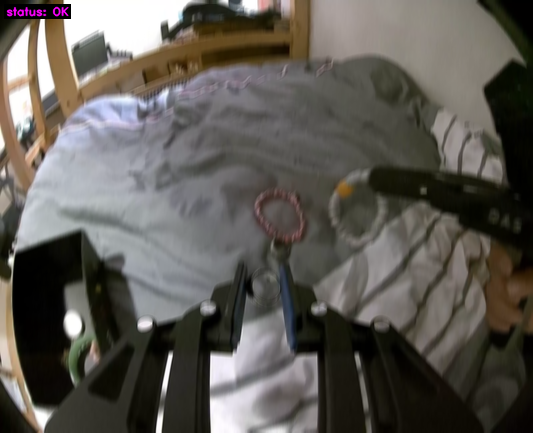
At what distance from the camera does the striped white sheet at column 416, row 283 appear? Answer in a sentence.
From where the picture was taken, the striped white sheet at column 416, row 283 is about 178 mm away.
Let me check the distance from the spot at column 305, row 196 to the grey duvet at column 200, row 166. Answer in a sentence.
The distance separating the spot at column 305, row 196 and the grey duvet at column 200, row 166 is roughly 152 mm.
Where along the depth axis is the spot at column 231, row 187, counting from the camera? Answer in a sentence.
The spot at column 231, row 187 is at a depth of 247 mm.
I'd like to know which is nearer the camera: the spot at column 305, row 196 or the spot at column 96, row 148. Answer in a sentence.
Between the spot at column 305, row 196 and the spot at column 96, row 148, the one more in the foreground is the spot at column 305, row 196.
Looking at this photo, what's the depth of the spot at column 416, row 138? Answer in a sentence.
The spot at column 416, row 138 is at a depth of 291 mm.
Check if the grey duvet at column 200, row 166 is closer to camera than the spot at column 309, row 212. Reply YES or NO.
NO
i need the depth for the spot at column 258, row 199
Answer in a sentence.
The spot at column 258, row 199 appears at a camera distance of 244 mm.
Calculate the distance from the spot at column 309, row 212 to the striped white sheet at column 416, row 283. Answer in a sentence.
The vector from the spot at column 309, row 212 to the striped white sheet at column 416, row 283 has a length of 156 mm.
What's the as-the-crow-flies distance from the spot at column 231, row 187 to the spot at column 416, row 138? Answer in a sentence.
The distance of the spot at column 231, row 187 from the spot at column 416, row 138 is about 357 mm.
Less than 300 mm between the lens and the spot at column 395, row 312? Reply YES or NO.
YES
